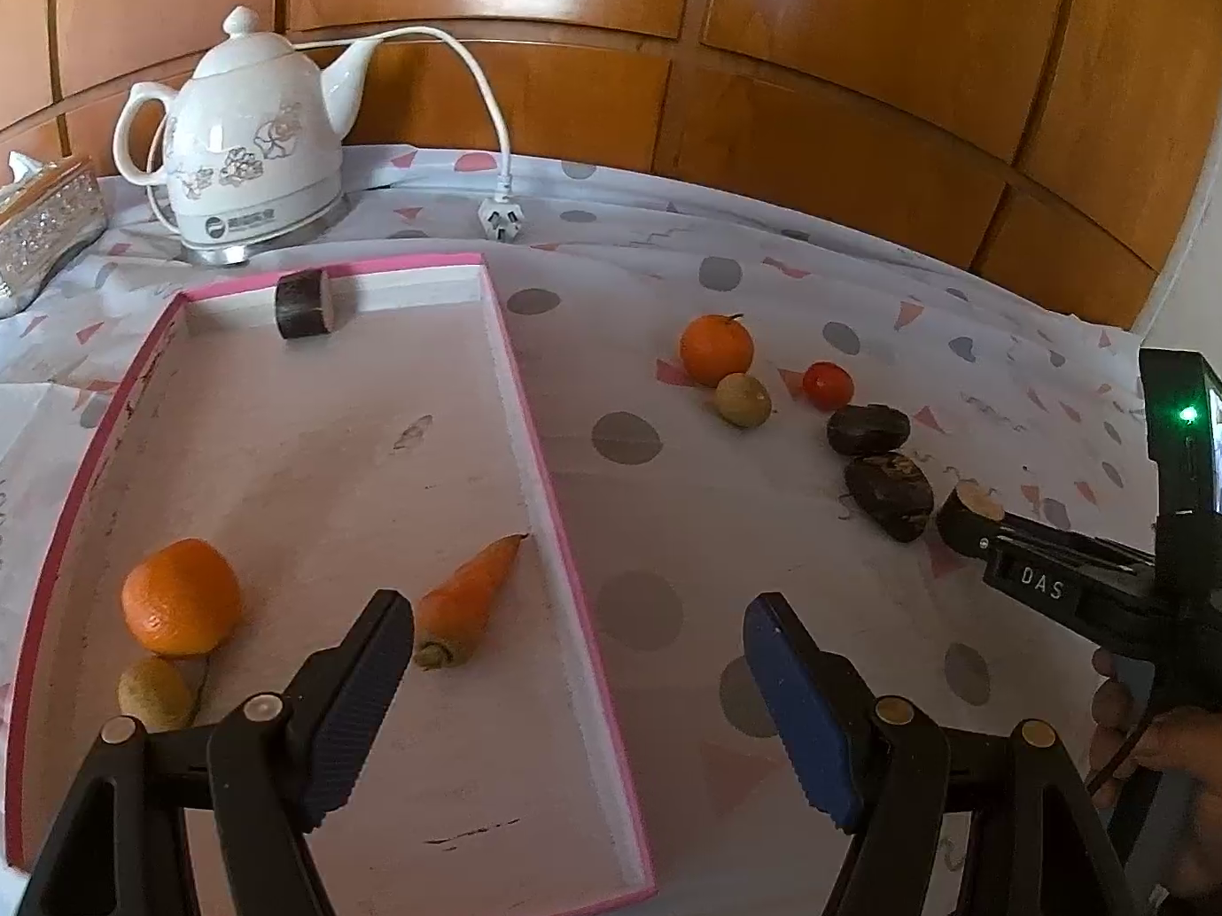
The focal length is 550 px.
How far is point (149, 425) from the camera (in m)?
0.201
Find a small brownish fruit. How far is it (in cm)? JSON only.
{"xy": [154, 690], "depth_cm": 10.9}
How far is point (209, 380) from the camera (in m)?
0.228
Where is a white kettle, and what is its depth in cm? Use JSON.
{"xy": [254, 161], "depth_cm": 28.3}
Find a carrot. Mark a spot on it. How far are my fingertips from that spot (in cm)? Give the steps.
Where the fingertips would meet: at (575, 591), depth: about 13.1 cm
Carrot: at (469, 595), depth: about 15.3 cm
Ahead = object depth - fingertip depth = 15.3 - 13.1 = 2.2 cm
Right of the fingertips: about -3.1 cm
Down from the fingertips: about 0.8 cm
Total distance = sqrt(ahead^2 + right^2 + down^2) = sqrt(2.2^2 + (-3.1)^2 + 0.8^2) = 3.9 cm
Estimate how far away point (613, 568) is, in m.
0.187
